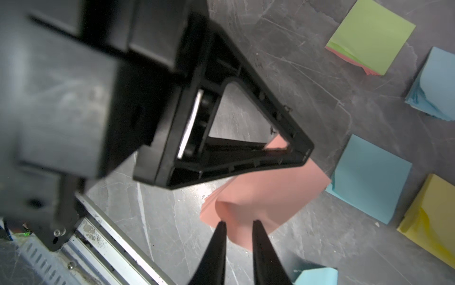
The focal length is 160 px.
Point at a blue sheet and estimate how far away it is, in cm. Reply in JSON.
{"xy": [370, 173], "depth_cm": 19.8}
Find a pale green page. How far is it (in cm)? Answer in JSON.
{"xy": [372, 35], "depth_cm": 19.8}
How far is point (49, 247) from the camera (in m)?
0.24
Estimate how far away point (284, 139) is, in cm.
9.1
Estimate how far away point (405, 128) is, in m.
0.20
